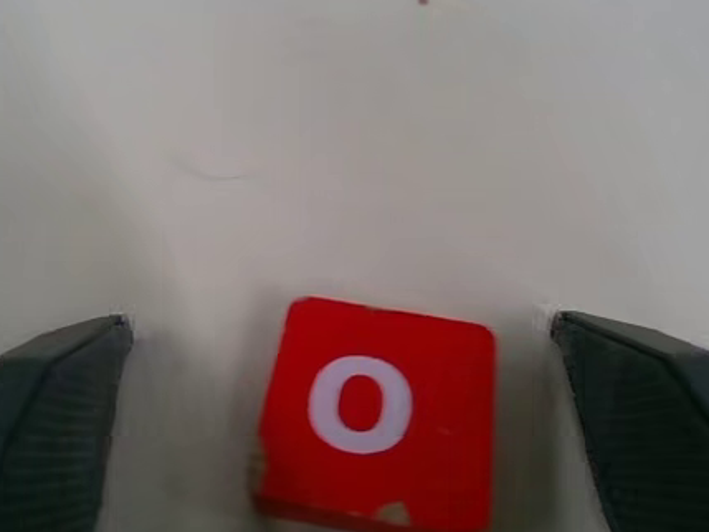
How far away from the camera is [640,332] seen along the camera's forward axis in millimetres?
88

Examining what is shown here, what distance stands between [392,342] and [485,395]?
0.049 ft

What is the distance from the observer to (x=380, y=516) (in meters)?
0.082

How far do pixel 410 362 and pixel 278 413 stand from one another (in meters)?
0.020

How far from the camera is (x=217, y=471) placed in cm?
9.4

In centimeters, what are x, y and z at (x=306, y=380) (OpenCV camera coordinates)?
(-0.7, 1.6, 9.1)

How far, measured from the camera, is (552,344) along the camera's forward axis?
109mm

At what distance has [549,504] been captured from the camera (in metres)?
0.096

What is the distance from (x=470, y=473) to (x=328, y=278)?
41 millimetres

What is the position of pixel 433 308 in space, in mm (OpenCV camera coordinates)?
(13, 7, 111)

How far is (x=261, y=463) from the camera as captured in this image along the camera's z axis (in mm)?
84

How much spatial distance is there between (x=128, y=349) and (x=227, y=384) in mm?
16

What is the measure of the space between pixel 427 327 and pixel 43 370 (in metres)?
0.052

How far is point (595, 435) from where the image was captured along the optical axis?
0.282 feet

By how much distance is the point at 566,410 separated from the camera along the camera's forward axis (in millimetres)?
104

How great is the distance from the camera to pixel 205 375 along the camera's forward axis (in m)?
0.101

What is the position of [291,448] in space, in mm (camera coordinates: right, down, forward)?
(-8, 24, 85)

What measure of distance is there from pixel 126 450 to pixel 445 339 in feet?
0.162
